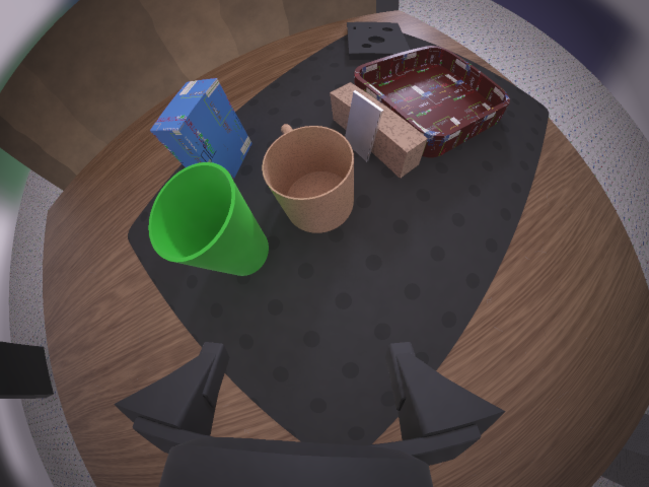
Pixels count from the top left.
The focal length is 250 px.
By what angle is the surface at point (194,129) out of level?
90°
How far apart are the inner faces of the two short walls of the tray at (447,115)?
18.8 cm
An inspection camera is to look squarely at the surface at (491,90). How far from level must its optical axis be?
1°
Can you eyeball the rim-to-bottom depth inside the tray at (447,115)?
3.6 cm
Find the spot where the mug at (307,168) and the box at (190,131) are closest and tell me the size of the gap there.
6.7 cm
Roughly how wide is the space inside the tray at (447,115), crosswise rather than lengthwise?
15.9 cm
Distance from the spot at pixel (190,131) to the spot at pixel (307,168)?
14.0 cm
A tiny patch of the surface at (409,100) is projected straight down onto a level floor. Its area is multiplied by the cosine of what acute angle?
0°
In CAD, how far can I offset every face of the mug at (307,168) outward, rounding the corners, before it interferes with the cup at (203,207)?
2.4 cm
